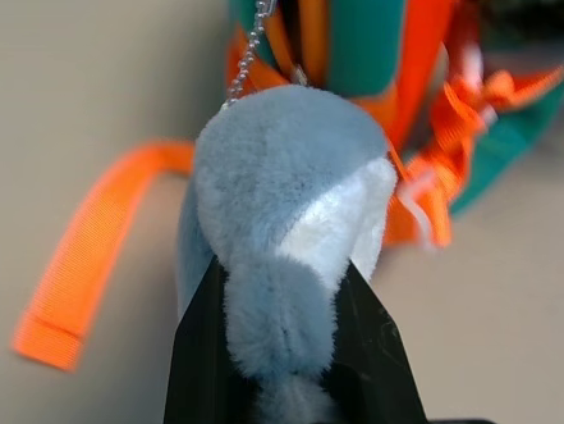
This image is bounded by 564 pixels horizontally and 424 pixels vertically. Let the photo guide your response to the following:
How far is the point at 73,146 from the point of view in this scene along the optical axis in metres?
0.274

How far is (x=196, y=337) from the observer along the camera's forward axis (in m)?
0.084

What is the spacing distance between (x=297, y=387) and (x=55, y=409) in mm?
162

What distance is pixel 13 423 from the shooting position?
192mm

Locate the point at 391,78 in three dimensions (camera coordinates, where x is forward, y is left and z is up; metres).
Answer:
(0.187, -0.039, 0.048)

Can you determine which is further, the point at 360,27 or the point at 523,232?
the point at 523,232

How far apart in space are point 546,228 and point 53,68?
1.027 ft

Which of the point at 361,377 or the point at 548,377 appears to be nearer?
the point at 361,377

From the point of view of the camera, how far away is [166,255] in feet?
0.817

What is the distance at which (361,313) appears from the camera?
0.089 meters

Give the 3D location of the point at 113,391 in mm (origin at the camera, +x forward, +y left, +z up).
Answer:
(208, 72, -76)

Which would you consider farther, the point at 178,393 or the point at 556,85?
the point at 556,85

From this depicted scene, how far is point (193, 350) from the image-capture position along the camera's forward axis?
8.2 cm

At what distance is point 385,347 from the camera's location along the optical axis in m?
0.082

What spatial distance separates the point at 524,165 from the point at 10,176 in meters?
0.311

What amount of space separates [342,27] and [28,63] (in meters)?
0.220

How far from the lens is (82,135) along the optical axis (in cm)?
27.9

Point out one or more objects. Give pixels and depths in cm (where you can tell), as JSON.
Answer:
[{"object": "bead chain", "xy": [257, 40]}, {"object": "grey-white plush charm", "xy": [290, 191], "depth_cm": 9.7}]
